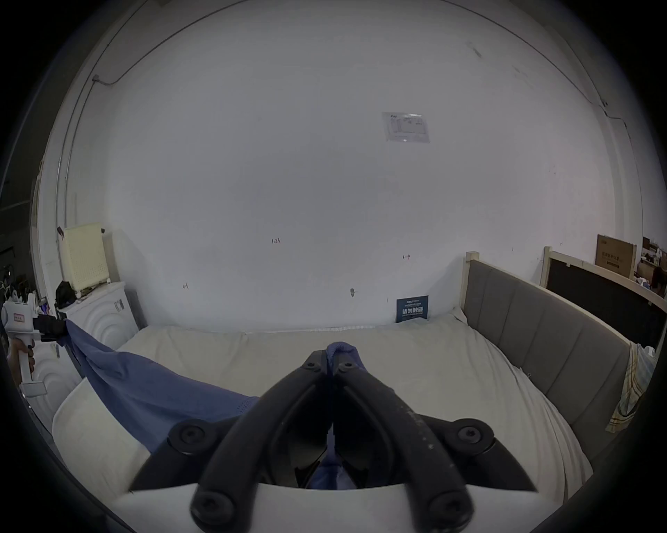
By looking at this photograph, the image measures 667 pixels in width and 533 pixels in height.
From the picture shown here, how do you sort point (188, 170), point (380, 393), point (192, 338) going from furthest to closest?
point (192, 338)
point (188, 170)
point (380, 393)

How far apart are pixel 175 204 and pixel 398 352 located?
1192mm

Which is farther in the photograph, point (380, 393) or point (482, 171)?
point (482, 171)

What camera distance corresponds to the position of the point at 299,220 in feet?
2.441

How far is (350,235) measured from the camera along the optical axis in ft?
2.472

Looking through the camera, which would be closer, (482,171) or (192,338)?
(482,171)

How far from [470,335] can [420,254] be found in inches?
15.18

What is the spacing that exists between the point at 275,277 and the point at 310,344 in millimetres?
315

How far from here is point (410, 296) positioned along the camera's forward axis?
32.11 inches

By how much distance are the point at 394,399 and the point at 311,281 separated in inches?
29.72

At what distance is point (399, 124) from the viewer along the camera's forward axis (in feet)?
2.057

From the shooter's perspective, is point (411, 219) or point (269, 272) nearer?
point (411, 219)

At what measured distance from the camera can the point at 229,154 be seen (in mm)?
680

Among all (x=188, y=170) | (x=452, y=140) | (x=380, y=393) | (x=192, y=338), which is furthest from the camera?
(x=192, y=338)

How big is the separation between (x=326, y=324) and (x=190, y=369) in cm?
62.8

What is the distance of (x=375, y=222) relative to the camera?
737 mm

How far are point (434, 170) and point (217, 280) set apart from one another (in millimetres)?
1070

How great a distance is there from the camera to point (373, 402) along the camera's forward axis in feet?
0.198

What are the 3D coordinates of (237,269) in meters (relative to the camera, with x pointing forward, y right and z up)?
(0.806, -0.426, -0.012)

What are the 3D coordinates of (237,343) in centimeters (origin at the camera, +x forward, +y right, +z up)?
(76.7, -42.9, -33.9)

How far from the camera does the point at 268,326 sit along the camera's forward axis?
874mm

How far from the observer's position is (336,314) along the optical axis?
84.6 cm

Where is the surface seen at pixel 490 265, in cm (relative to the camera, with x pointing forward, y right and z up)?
(57.1, 57.0, 0.4)
